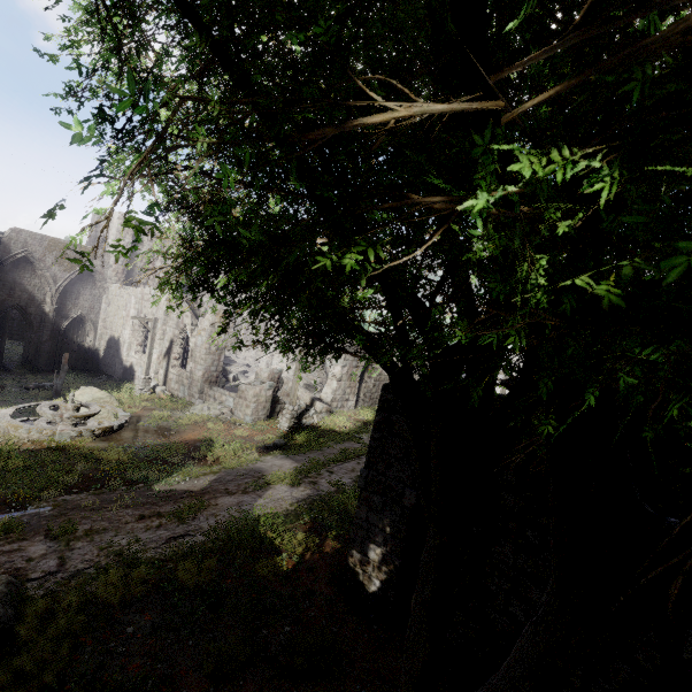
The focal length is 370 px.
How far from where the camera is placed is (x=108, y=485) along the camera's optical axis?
1067 centimetres

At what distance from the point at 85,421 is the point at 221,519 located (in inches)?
342

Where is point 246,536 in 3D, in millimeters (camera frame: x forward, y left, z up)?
(9381, 2538, -4854)

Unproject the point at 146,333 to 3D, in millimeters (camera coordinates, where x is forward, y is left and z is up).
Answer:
(27076, 14736, 889)

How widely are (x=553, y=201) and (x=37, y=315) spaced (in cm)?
3472

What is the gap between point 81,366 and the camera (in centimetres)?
3012

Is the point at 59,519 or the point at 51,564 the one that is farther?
the point at 59,519

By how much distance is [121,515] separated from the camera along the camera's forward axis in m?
9.27

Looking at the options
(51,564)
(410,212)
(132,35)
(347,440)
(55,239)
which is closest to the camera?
(410,212)

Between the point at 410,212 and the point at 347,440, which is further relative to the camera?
the point at 347,440

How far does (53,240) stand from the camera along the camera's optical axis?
26.7 meters

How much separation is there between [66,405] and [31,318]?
1751 centimetres

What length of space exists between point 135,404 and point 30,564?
13.7 meters

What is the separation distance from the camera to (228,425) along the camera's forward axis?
17.8 m

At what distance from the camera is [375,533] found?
7.82 meters

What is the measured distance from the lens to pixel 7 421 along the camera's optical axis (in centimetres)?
1282

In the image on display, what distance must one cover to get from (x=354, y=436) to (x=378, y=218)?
18875mm

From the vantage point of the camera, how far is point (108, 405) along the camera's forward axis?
16705 mm

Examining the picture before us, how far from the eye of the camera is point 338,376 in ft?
80.6

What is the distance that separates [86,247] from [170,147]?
113 ft

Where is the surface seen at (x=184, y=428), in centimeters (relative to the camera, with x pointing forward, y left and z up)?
(1640, 722, -367)

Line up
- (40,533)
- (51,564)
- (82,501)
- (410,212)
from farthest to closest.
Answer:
1. (82,501)
2. (40,533)
3. (51,564)
4. (410,212)

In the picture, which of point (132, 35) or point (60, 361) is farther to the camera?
point (60, 361)
